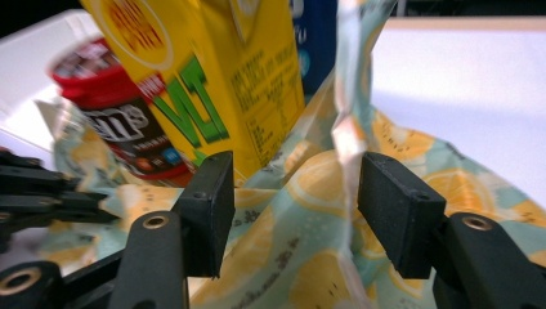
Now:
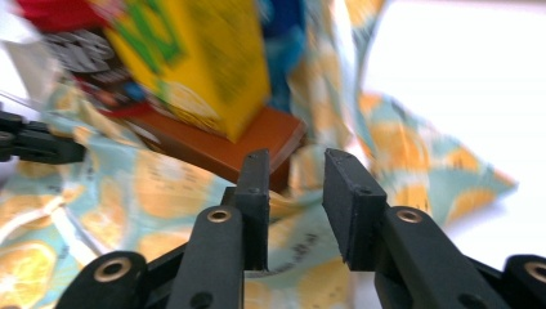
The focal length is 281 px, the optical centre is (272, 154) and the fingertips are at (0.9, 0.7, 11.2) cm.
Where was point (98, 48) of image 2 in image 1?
[134, 118]
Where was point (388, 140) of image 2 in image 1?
[446, 188]
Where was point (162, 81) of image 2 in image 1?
[199, 151]
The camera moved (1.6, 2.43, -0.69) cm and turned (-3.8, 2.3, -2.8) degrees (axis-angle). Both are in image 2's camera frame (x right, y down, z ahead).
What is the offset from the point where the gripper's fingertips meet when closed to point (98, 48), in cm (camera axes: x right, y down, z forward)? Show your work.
Match in image 1: (134, 118)
Lens distortion: small
Corrected for the turn = (134, 118) rotated by (3.8, -2.3, 2.8) degrees = (120, 91)
Parallax in y = 91 - 48 = 43 px
Pixels from centre = 91 - 154 = -63 px
Depth = (focal length * move down - pixels from centre * move ahead) / parallax = (281 * 2.43 - (-63) * (-0.69)) / 43 = (682.83 - 43.47) / 43 = 639.36 / 43 = 14.9 cm
Right of the camera = (x - centre x) * depth / focal length = (98 - 272) * 14.9 / 281 = -9.2 cm
Down from the camera = (y - centre y) * depth / focal length = (48 - 154) * 14.9 / 281 = -5.6 cm
From the fingertips = (right, down, depth) - fingertips = (-9.2, -5.6, 14.9) - (0.9, 0.7, 11.2) = (-10.1, -6.3, 3.7) cm
If I closed now, would that point be between the fingertips? no
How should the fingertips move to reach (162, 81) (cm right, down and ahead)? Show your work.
Match in image 1: (199, 151)
Lens distortion: small
Corrected for the turn = (199, 151) rotated by (3.8, -2.3, 2.8) degrees = (187, 128)
Parallax in y = 128 - 81 = 47 px
Pixels from centre = 128 - 154 = -26 px
Depth = (focal length * move down - pixels from centre * move ahead) / parallax = (281 * 2.43 - (-26) * (-0.69)) / 47 = (682.83 - 17.94) / 47 = 664.89 / 47 = 14.1 cm
Right of the camera = (x - centre x) * depth / focal length = (162 - 272) * 14.1 / 281 = -5.5 cm
Down from the camera = (y - centre y) * depth / focal length = (81 - 154) * 14.1 / 281 = -3.7 cm
From the fingertips = (right, down, depth) - fingertips = (-5.5, -3.7, 14.1) - (0.9, 0.7, 11.2) = (-6.4, -4.4, 2.9) cm
If I closed now, would that point be between the fingertips? no
